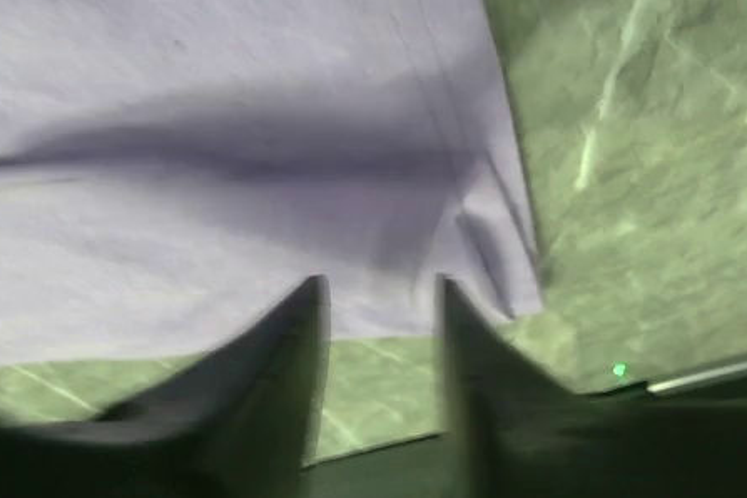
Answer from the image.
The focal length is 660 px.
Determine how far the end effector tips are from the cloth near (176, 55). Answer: 3.0 in.
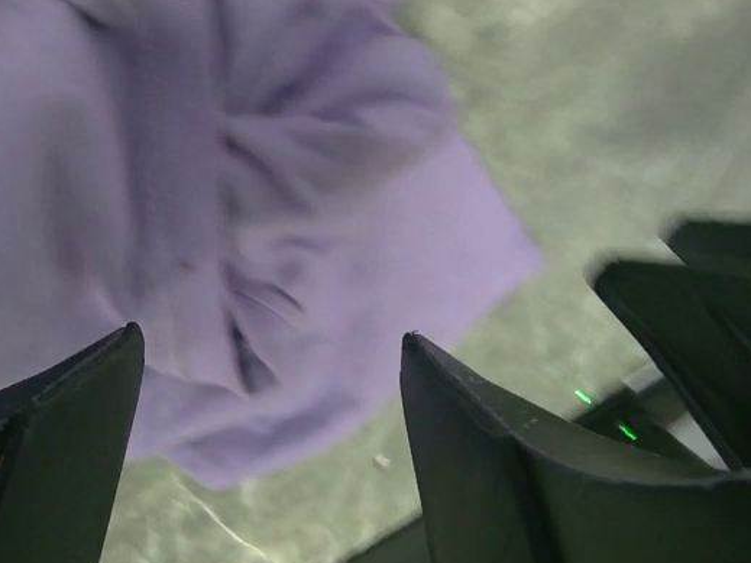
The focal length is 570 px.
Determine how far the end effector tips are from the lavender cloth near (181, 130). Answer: 2.5 in.
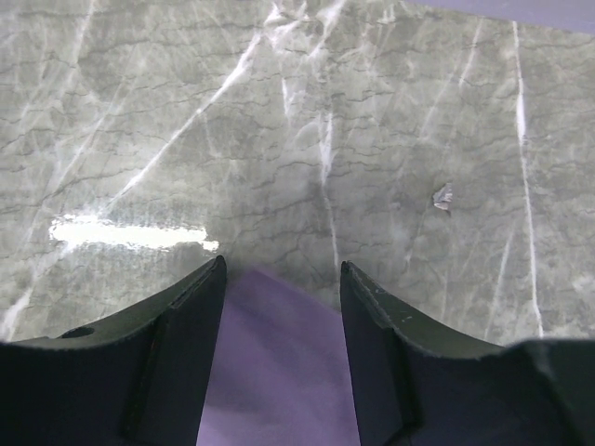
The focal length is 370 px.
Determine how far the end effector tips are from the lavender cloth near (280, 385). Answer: 2.0 in.
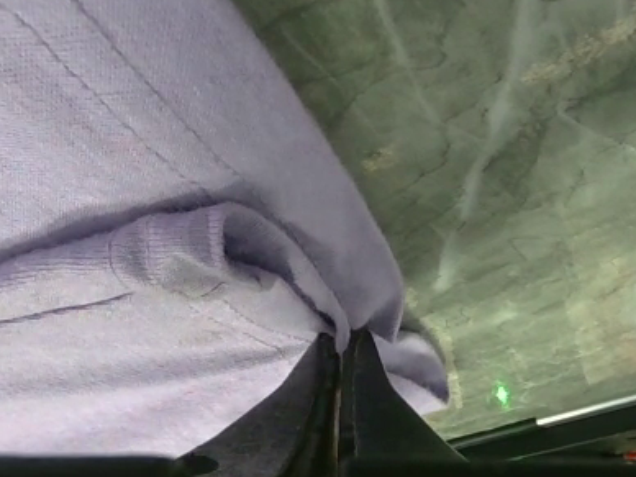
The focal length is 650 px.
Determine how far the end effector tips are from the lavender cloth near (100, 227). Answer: 2.7 in.
